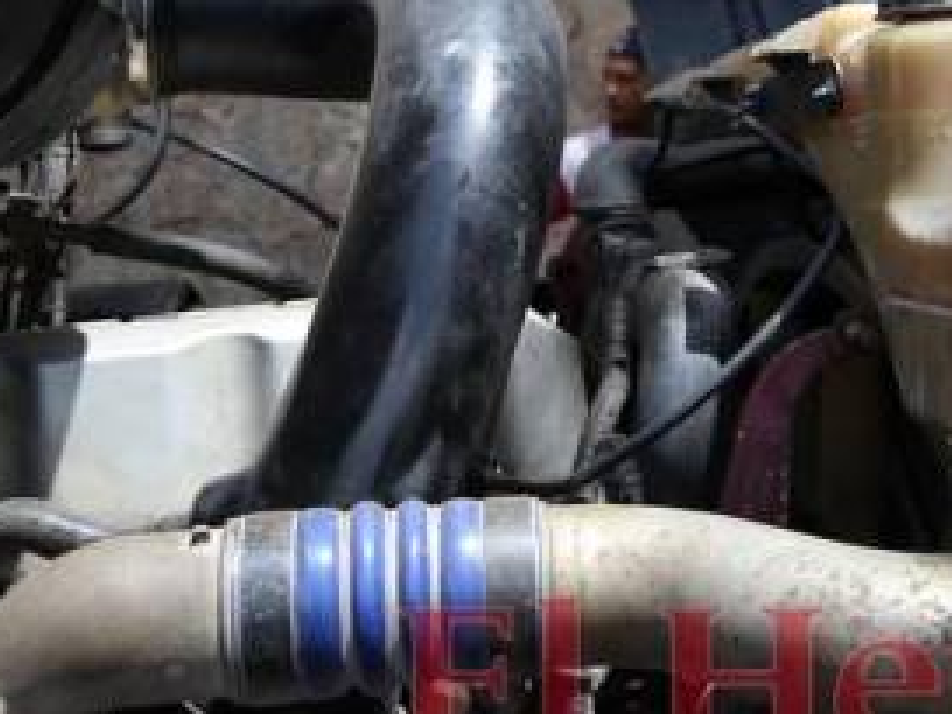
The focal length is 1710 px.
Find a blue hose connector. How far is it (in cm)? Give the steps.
Position in the image: (379, 593)
Edge pixels: (229, 621), (540, 561)
Apparent size = √((540 - 229)² + (621 - 561)²) = 317 px
Actual size ≈ 15.7 cm
Depth = focal length · actual size / apparent size = 1710 · 15.7 / 317 = 84.7 cm
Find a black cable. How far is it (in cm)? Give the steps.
Position in the image: (705, 390)
Edge pixels: (526, 495), (841, 250)
Apparent size = √((841 - 526)² + (495 - 250)²) = 399 px
Actual size ≈ 27.8 cm
Depth = focal length · actual size / apparent size = 1710 · 27.8 / 399 = 119.1 cm
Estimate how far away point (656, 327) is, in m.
1.29
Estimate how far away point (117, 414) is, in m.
1.18
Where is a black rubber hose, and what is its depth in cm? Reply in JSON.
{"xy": [400, 201], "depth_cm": 105.1}
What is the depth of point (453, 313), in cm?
101.4
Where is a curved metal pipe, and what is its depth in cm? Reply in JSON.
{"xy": [747, 617], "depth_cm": 85.9}
